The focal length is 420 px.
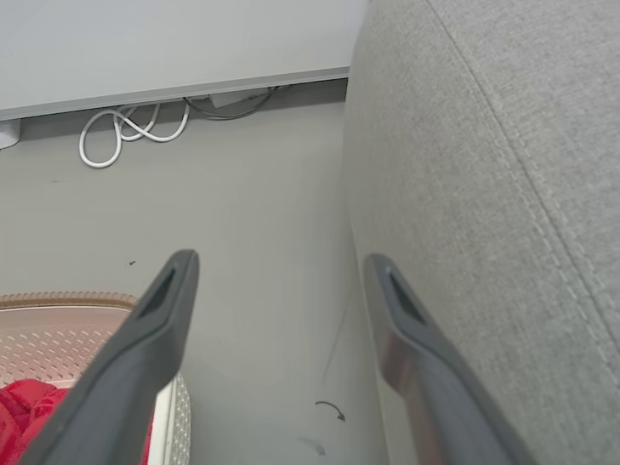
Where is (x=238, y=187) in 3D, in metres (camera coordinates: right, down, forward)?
(-0.111, -0.069, 0.634)

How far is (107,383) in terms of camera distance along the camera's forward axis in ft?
0.22

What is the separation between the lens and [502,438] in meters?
0.06

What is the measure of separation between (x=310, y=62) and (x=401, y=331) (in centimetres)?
66.6

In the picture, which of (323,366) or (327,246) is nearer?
(323,366)

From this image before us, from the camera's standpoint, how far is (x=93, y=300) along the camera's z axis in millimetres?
336

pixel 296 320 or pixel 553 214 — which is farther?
pixel 296 320

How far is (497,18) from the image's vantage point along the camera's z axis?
22.3 cm

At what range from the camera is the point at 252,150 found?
0.69 metres

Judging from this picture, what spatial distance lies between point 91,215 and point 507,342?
24.08 inches

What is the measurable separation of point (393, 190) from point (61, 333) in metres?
0.32

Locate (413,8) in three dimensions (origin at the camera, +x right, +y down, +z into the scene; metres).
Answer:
(0.068, -0.148, 0.279)

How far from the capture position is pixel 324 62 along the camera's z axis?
0.68 metres

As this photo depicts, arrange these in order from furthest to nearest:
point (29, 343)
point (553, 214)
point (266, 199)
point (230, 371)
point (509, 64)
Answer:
point (266, 199)
point (230, 371)
point (29, 343)
point (509, 64)
point (553, 214)

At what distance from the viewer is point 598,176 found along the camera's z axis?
0.15 m

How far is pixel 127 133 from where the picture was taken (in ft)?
2.38

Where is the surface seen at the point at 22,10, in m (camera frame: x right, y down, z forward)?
(-0.403, -0.312, 0.551)

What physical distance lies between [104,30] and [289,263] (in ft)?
1.44

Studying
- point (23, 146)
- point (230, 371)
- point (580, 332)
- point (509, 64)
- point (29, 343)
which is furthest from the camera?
point (23, 146)

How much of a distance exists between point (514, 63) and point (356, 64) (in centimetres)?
18.7

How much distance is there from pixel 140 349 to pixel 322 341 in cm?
41.5

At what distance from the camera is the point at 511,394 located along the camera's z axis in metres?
0.14

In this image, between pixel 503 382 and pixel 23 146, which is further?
pixel 23 146
